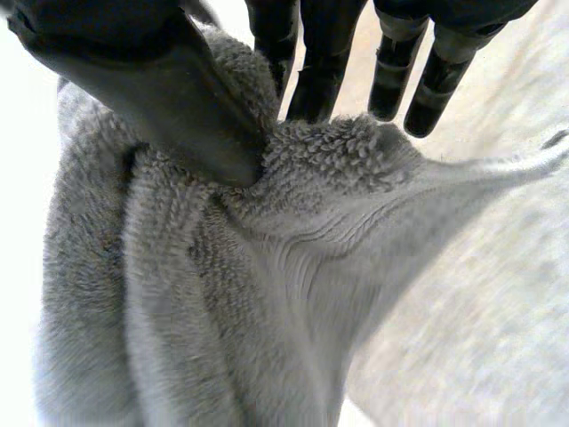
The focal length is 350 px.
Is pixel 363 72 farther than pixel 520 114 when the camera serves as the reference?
Yes

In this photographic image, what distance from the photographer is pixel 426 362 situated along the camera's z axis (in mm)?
619

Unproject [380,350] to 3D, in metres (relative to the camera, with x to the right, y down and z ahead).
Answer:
(0.190, 0.267, 0.666)

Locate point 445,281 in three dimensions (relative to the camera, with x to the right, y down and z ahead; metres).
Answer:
(0.297, 0.128, 0.629)

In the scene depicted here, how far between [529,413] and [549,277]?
208 millimetres

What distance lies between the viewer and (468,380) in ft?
1.896

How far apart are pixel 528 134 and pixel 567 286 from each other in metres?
0.259

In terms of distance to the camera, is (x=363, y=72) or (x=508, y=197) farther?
(x=363, y=72)

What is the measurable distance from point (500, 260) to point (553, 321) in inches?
4.43

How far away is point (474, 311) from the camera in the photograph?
594 millimetres

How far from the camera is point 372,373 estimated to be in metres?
0.666

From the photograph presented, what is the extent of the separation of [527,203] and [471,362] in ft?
0.929

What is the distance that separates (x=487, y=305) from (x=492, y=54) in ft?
1.535

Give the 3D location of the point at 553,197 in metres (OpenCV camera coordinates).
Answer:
(0.443, -0.021, 0.564)

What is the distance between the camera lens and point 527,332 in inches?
21.53

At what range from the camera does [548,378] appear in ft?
1.714

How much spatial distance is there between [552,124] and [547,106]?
0.035 metres

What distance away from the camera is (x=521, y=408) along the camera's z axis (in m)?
0.532

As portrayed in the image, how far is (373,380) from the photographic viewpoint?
26.07 inches

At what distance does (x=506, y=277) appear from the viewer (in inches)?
22.77

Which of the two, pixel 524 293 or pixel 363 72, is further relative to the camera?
pixel 363 72
